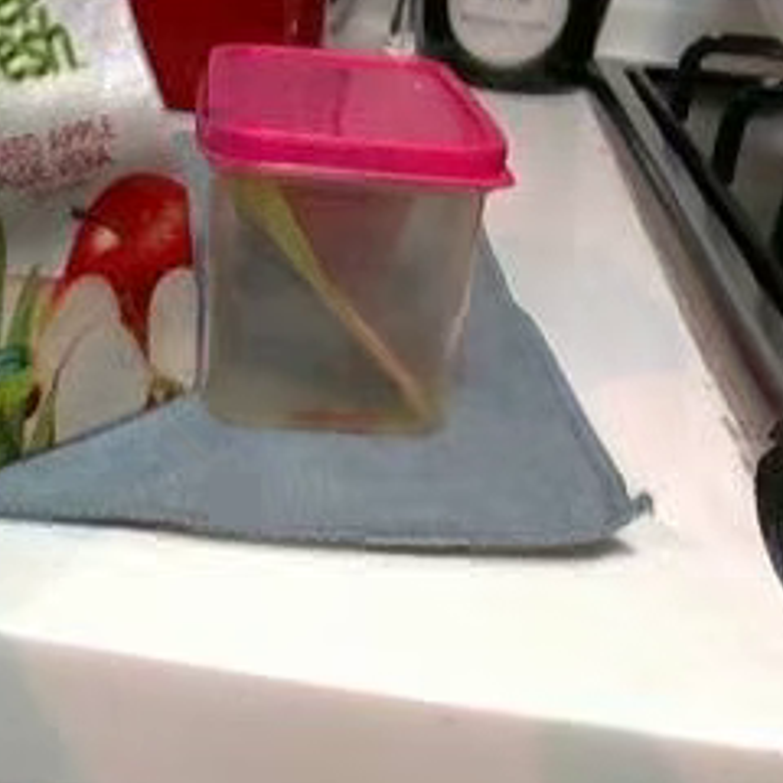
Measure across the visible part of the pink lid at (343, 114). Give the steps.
Actual size ≈ 6.4 cm
Endpoints: (201, 101), (497, 130)
Size in the image = √((497 − 201)² + (130 − 101)²) = 297 px
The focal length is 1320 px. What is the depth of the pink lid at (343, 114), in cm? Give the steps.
Depth = focal length × actual size / size in the image = 1320 × 6.4 / 297 = 28.4 cm
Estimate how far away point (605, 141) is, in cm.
56.3
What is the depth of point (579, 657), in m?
0.218
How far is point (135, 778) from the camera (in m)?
0.230
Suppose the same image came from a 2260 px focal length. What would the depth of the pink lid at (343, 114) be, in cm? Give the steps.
Depth = focal length × actual size / size in the image = 2260 × 6.4 / 297 = 48.7 cm
